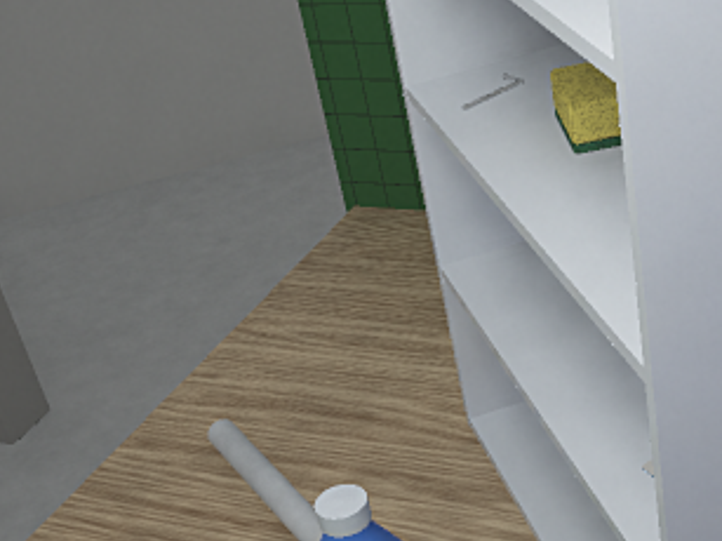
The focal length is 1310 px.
Find the distance between point column 499, row 433 and the camera. Tell me briefly. Answer: 41.0in from the camera.
Find the distance between point column 716, row 85 and the camera. Tell me briefly. Answer: 20.3in from the camera.
Find the distance between point column 650, row 29 and the camera. Tell me briefly. Answer: 19.6in from the camera.
Find the distance between point column 662, row 488 and the camera. Tell me briefly. Answer: 23.7in from the camera.
Find the distance between point column 431, row 316 and the camera. Tell me briefly. Answer: 48.7in from the camera.
Find the distance between point column 365, row 104 and the camera. Tell me briefly. Answer: 55.0in from the camera.
Tell me the distance between point column 650, row 29 and point column 464, row 433. Answer in a sentence. Answer: That's roughly 24.0in.
